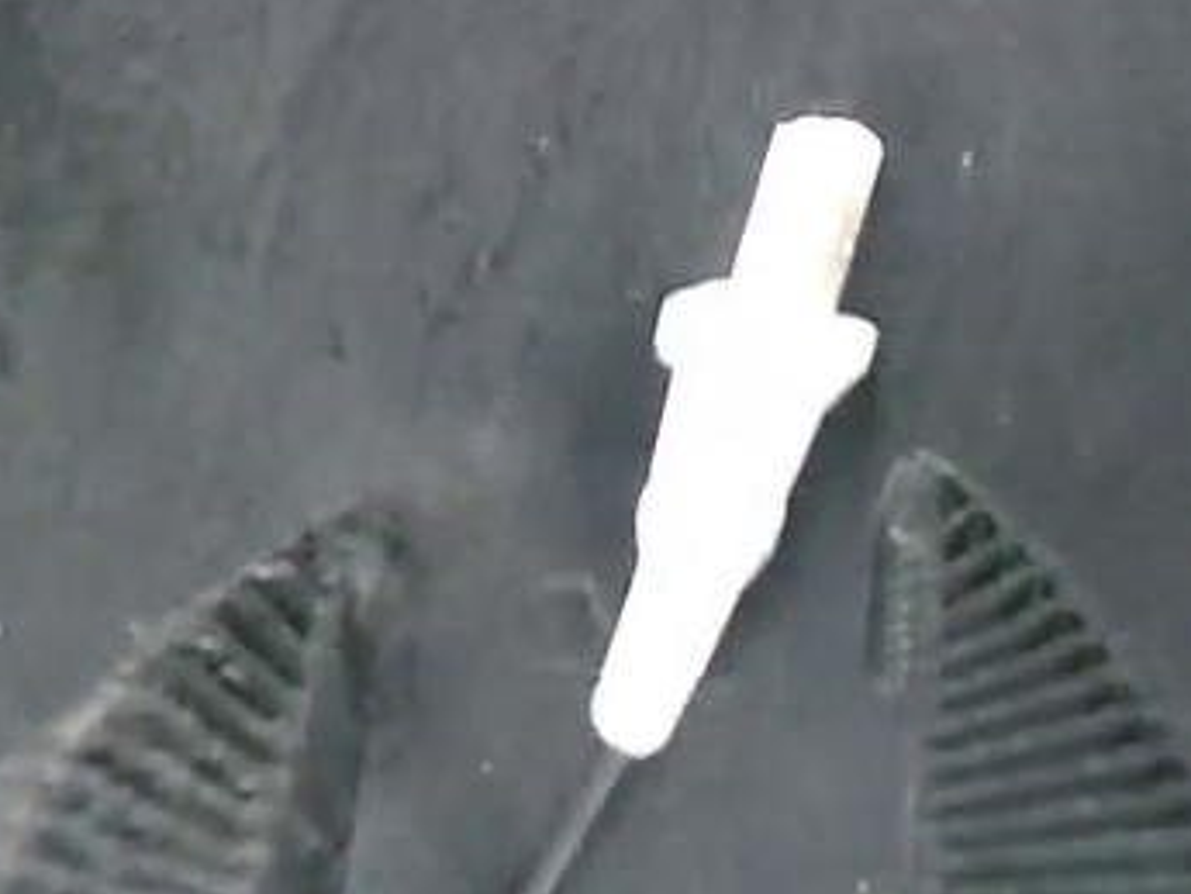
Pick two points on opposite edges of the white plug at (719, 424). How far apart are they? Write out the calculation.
True size ≈ 5.0 cm
Endpoints: (615, 626), (871, 132)
Size in pixels = √((871 − 615)² + (626 − 132)²) = 556 px
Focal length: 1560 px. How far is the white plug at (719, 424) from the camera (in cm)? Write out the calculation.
Depth = focal length × true size / size in pixels = 1560 × 5.0 / 556 = 14.0 cm
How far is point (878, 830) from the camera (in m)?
0.151
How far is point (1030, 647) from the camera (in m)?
0.109
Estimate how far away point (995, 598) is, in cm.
11.4
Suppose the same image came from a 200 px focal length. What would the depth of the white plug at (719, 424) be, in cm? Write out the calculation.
Depth = focal length × true size / size in pixels = 200 × 5.0 / 556 = 1.8 cm
